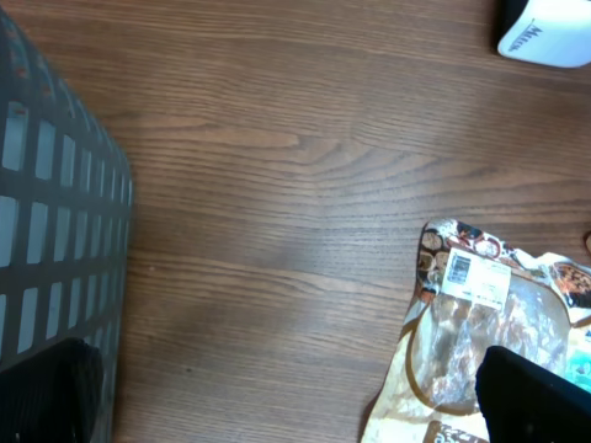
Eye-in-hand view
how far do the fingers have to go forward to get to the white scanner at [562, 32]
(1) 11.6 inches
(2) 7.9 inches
1
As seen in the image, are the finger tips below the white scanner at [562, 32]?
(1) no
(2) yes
2
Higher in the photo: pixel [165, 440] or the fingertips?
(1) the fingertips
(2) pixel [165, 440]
1
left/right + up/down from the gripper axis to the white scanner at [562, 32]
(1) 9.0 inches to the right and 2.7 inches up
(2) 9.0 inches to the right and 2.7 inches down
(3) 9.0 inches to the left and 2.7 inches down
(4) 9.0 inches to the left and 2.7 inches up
1
